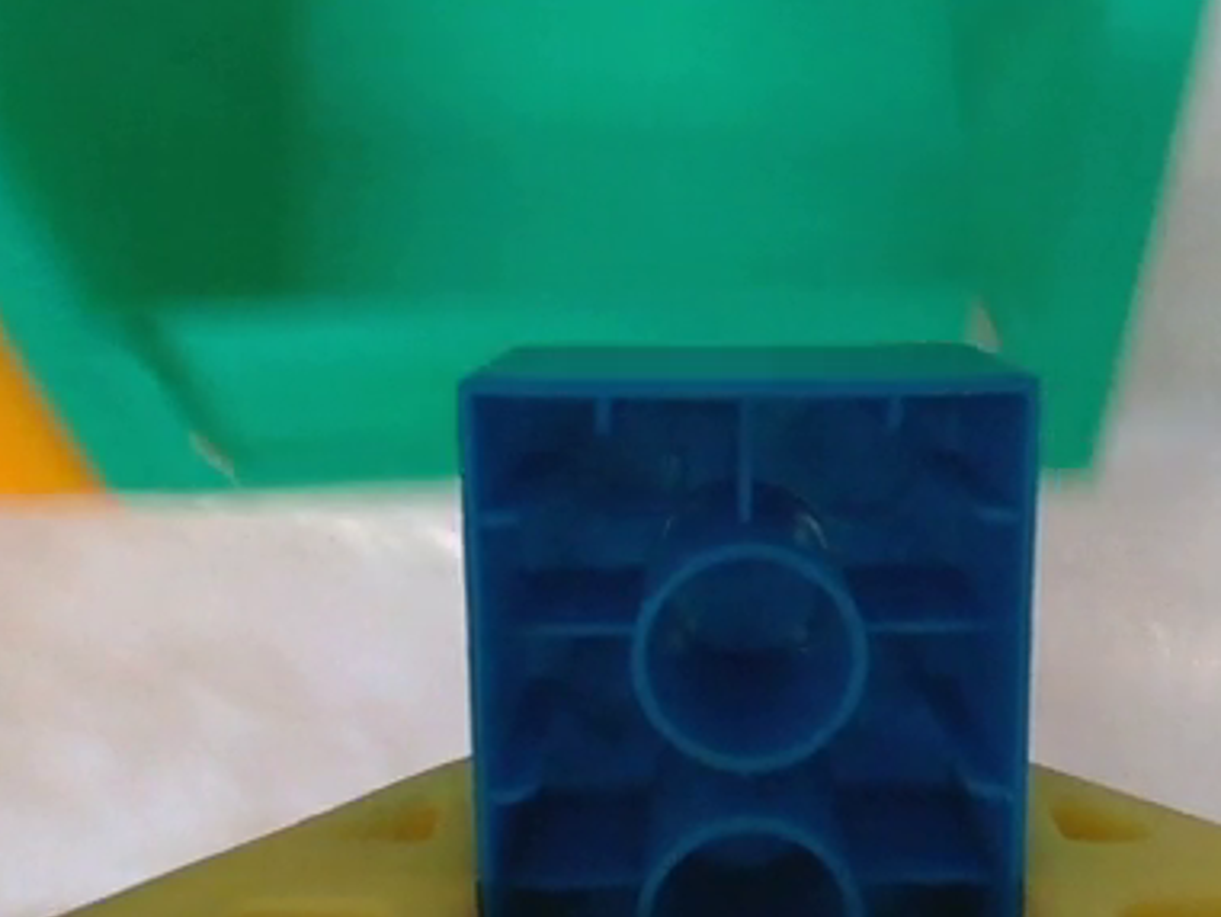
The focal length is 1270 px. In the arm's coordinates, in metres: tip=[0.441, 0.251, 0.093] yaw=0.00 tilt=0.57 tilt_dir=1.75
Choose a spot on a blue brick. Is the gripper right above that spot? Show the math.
Blue brick: at (751, 694)
Where the gripper would land: (730, 830)
Error right in the image ≈ 0.003 m
Error up in the image ≈ 0.013 m
Image right, in the arm's axes = (cos(yaw), sin(yaw)) = (cos(0.00), sin(0.00)) = (1.000, 0.000)
Image up, in the arm's axes = (-sin(yaw), cos(yaw)) = (0.000, 1.000)
Move = error right × image right + error up × image up = 0.003 × (1.000, 0.000) + 0.013 × (0.000, 1.000) = (0.003, 0.013) m
New position = tip + move = (0.441, 0.251) + (0.003, 0.013) = (0.444, 0.264) m
Distance to move = √(0.003² + 0.013²) = 0.013 m
Lined up (within 0.02 m)? 0.013 < 0.02, so yes
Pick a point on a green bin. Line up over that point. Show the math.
Green bin: at (1107, 52)
Where the gripper would land: (730, 830)
Error right in the image ≈ 0.031 m
Error up in the image ≈ 0.062 m
Image right, in the arm's axes = (cos(yaw), sin(yaw)) = (cos(0.00), sin(0.00)) = (1.000, 0.000)
Image up, in the arm's axes = (-sin(yaw), cos(yaw)) = (0.000, 1.000)
Move = error right × image right + error up × image up = 0.031 × (1.000, 0.000) + 0.062 × (0.000, 1.000) = (0.031, 0.062) m
New position = tip + move = (0.441, 0.251) + (0.031, 0.062) = (0.472, 0.313) m
Distance to move = √(0.031² + 0.062²) = 0.069 m
Lined up to begin with (within 0.02 m)? 0.069 ≥ 0.02, so no
